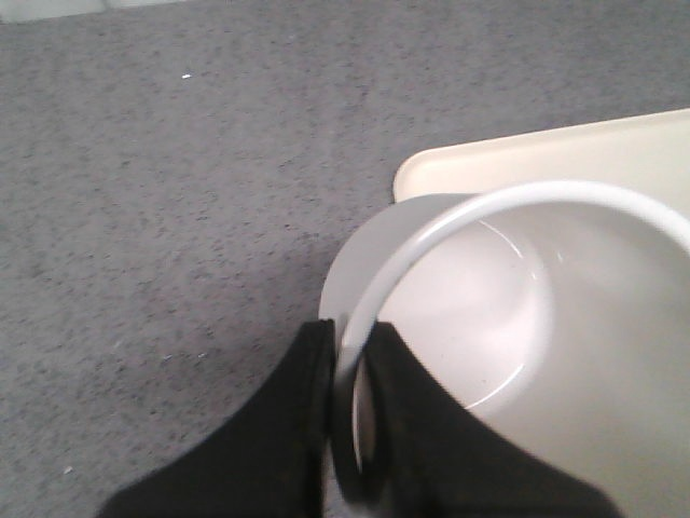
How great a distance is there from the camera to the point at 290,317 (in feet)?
1.246

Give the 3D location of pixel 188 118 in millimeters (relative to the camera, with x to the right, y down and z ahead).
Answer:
(-130, -96, 439)

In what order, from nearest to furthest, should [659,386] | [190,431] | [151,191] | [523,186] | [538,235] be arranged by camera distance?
[523,186] → [659,386] → [538,235] → [190,431] → [151,191]

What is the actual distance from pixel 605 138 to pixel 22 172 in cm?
46.8

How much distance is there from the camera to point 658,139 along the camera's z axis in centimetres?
44.3

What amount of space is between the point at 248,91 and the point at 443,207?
37.2 centimetres

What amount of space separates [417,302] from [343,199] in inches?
9.29

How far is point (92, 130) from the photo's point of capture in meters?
0.431

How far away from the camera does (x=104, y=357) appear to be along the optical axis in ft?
1.195

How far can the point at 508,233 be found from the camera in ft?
0.594

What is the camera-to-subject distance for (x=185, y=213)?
407 mm

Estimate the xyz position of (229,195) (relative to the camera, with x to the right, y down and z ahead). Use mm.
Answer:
(-91, -30, 414)

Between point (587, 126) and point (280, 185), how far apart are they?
25.3 centimetres

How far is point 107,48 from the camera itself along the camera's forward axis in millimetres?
462

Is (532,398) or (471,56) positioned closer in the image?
(532,398)

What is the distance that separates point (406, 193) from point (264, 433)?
351 mm

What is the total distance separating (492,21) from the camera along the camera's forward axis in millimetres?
490

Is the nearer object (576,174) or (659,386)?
(659,386)

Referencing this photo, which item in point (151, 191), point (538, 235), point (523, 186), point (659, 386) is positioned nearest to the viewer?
point (523, 186)

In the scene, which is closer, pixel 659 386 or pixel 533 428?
pixel 659 386

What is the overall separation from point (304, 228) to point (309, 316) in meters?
0.069

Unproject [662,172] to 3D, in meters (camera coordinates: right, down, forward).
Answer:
(0.256, -0.051, 0.431)

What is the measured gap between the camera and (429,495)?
62 millimetres
